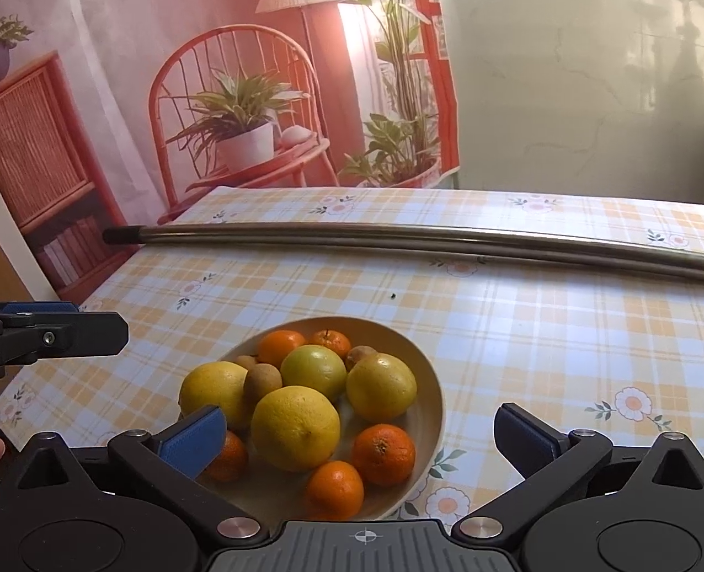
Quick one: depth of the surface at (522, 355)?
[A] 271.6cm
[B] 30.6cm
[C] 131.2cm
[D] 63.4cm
[B] 30.6cm
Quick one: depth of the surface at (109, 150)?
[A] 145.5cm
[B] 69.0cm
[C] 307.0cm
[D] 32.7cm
[B] 69.0cm
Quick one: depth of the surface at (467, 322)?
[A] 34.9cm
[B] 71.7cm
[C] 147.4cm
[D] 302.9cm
[A] 34.9cm
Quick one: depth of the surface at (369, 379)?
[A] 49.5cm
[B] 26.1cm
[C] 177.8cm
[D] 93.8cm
[B] 26.1cm
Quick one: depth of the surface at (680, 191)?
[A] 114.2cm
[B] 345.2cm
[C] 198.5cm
[A] 114.2cm
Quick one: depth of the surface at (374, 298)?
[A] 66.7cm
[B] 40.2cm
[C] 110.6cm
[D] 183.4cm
[B] 40.2cm
